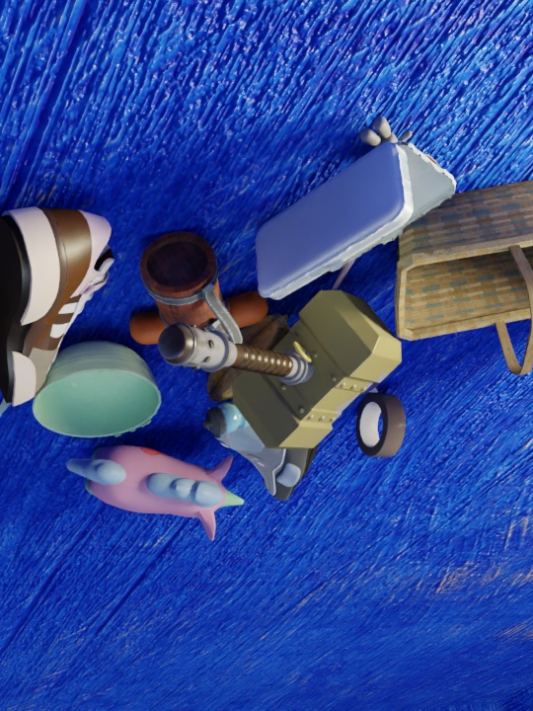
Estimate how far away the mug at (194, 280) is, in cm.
99.0
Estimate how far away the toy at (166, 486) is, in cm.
127.9
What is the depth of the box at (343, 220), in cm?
92.5
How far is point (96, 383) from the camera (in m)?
1.065
